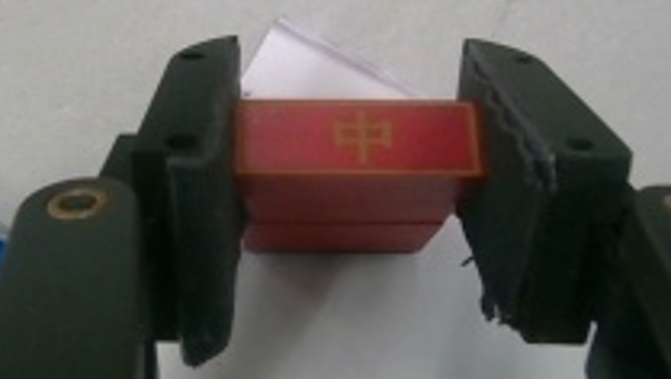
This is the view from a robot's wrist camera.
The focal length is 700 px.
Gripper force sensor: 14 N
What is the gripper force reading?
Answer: 14 N
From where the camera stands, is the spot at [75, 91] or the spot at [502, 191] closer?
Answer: The spot at [502, 191].
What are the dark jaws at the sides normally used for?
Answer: They are used to grip and hold objects.
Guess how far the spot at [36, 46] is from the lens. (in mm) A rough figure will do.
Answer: 134mm.
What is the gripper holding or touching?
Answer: A red box-like object
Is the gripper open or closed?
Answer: Partly open, closed around an object
